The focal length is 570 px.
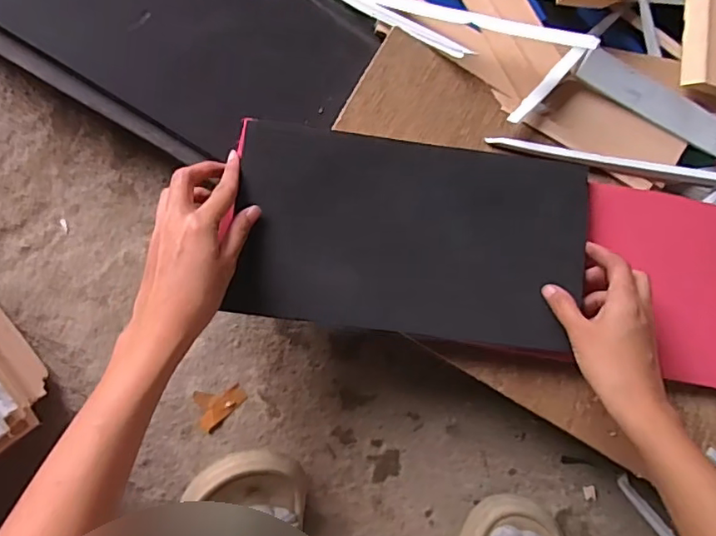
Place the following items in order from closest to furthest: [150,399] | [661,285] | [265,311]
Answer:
1. [150,399]
2. [265,311]
3. [661,285]

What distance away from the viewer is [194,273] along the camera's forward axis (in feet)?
1.226

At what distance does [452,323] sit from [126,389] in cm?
25.1

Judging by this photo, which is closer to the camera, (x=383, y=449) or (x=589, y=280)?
(x=589, y=280)

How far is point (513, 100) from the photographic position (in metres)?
0.490

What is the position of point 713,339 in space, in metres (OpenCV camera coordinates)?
(0.308, 0.060, 0.512)

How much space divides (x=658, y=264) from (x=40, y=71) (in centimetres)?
58.1

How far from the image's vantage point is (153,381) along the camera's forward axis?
0.347 metres

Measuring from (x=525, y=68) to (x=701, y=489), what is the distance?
34.0cm

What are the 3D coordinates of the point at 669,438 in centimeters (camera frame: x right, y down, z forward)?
(19.0, 10.3, 36.4)

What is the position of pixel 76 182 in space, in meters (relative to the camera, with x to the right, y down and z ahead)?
(-0.260, -0.079, 0.504)

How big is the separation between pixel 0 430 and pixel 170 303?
0.435 feet

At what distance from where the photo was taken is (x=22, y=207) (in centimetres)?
49.7

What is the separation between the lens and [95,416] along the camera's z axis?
13.19 inches

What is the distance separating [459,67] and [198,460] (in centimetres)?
41.7

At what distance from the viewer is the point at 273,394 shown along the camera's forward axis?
1.736ft

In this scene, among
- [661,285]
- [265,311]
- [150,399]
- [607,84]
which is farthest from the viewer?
[661,285]

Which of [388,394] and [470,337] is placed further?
[388,394]

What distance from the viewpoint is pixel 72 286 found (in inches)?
19.69

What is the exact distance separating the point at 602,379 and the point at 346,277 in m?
0.195

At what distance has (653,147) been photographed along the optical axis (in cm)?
50.8

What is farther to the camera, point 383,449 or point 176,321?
point 383,449

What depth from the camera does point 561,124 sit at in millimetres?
500
